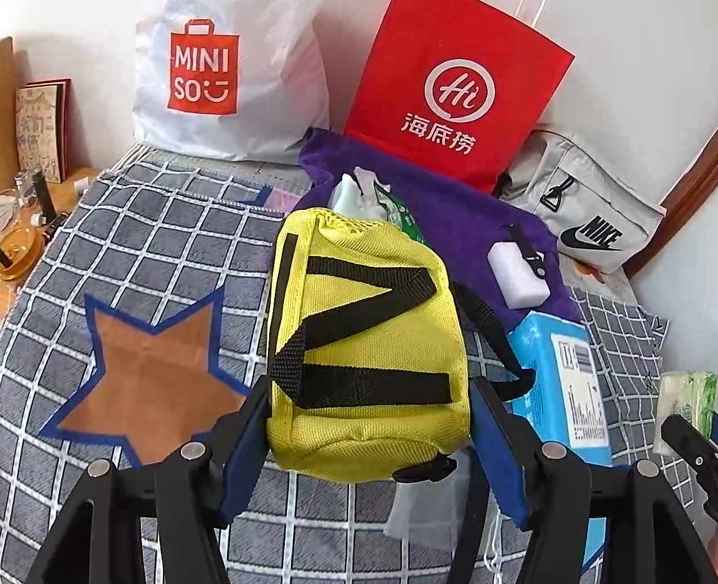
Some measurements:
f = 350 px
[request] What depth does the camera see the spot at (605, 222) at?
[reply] 44.3 centimeters or so.
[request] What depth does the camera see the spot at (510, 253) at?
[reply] 38.2 centimeters or so.
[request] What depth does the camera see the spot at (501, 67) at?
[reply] 31.3 centimeters or so.
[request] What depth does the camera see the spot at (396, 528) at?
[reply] 20.7 centimeters or so.
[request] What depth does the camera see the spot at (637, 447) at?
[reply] 31.1 centimeters or so.
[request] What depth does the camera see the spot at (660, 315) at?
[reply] 55.7 centimeters or so.
